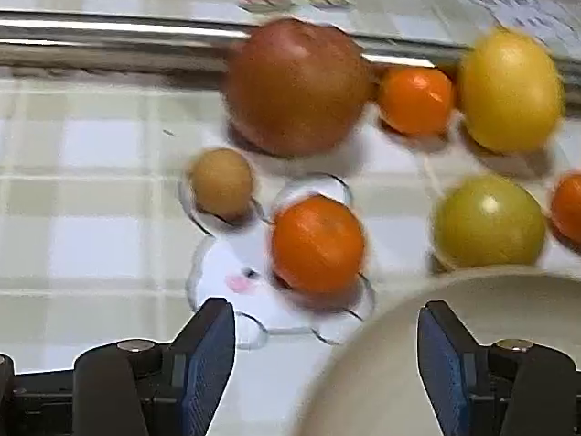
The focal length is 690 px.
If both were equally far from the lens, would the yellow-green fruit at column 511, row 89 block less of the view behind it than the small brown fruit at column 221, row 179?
no

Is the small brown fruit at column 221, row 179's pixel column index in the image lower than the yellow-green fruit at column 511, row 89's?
yes

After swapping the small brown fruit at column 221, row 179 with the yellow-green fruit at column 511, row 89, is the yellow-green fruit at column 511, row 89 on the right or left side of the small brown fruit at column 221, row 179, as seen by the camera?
left

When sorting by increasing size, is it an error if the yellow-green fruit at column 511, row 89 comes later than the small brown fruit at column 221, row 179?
no

